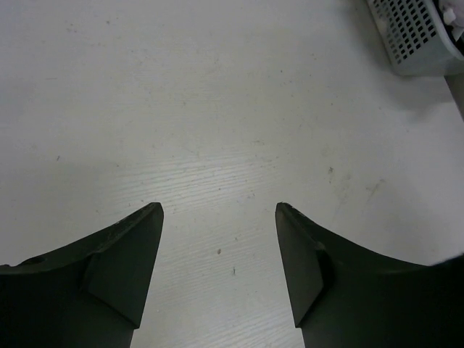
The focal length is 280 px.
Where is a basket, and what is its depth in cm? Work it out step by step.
Pixel: (421, 50)
Edges: (386, 47), (443, 25)
Size in the image = sqrt((443 - 386)^2 + (47 - 25)^2) = 61 px
Actual size ≈ 10.3 cm
Distance from the camera = focal length * actual size / size in the image = 280 * 10.3 / 61 = 47.3 cm
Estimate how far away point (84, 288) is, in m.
0.07
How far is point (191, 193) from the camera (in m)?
0.31
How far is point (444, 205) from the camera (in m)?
0.47
